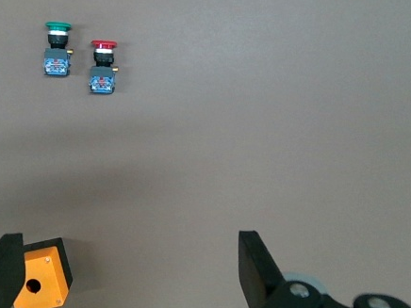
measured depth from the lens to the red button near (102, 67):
53.5 centimetres.
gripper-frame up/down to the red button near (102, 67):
7.3 centimetres up.
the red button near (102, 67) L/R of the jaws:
Left.
